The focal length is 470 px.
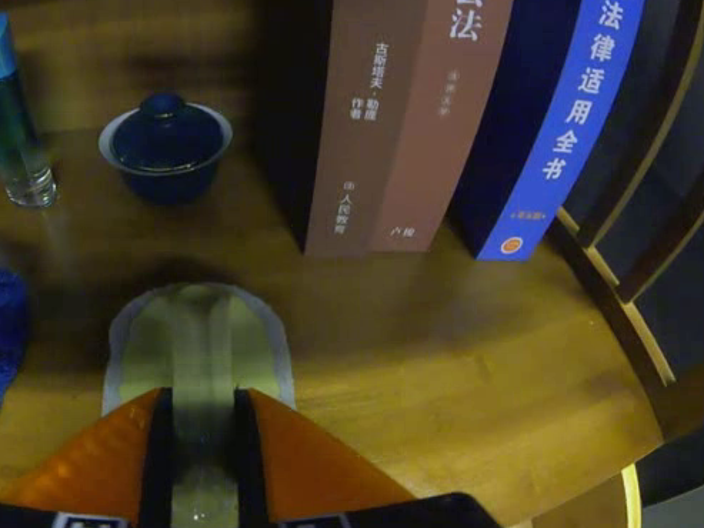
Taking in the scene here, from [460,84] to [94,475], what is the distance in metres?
0.197

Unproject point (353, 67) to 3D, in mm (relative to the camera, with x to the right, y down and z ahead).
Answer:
(4, -85, 165)

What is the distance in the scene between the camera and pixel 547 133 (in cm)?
20.2

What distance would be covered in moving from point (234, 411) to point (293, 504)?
57 mm

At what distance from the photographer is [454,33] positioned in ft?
0.526

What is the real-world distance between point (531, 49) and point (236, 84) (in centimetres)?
22.2

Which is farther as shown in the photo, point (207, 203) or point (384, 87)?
point (207, 203)

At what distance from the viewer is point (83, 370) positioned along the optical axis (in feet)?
0.606

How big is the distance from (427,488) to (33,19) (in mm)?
387

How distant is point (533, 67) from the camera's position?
7.37 inches

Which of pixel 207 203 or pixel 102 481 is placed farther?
pixel 207 203

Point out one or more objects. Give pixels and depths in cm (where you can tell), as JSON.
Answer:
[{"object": "wooden countertop", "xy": [429, 364], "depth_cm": 22.4}, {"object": "pale tube", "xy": [202, 343]}, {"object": "books", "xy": [414, 22], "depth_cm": 15.3}]

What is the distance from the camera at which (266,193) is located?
29.0 cm

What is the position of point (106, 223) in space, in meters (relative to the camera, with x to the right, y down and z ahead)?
(-0.144, -0.026, 0.249)

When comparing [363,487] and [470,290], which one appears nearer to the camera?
[363,487]

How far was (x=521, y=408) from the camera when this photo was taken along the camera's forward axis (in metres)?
0.213

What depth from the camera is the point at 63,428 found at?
163 mm

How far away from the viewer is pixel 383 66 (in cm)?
16.7
